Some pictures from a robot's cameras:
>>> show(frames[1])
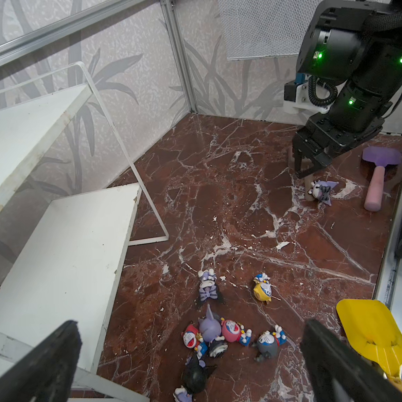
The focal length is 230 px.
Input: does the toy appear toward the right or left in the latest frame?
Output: right
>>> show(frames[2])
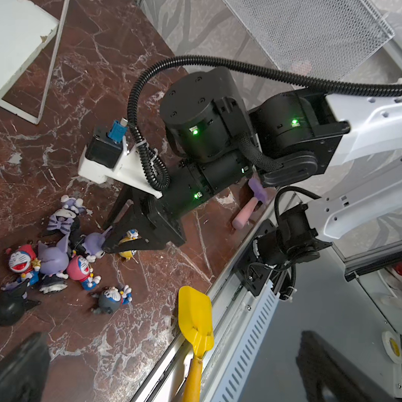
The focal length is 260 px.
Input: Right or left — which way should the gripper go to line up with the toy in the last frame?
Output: left
